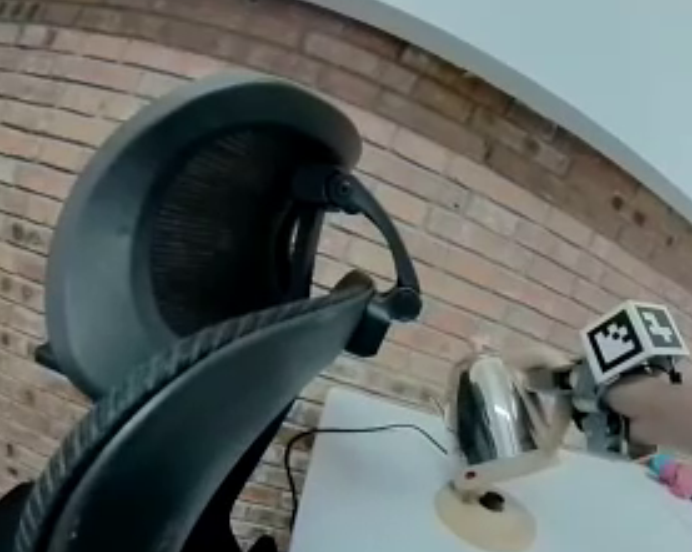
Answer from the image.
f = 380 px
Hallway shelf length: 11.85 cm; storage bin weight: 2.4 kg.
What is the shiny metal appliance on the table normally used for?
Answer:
It is normally used for boiling water.
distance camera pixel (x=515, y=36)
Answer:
61 cm
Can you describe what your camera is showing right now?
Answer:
A black office chair stands by a brick wall, next to a white table with a shiny kettle on it and a hand-held device with a marker cube beside it.
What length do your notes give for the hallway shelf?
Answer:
The hallway shelf is listed as 11.85 cm long.
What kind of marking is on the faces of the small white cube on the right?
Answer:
Its faces have black-and-white square marker patterns.
